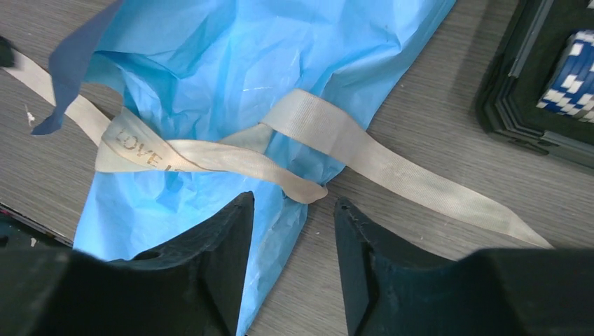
Do you know how far the fingertips are from the black case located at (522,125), in cm? Round it.
Answer:
13 cm.
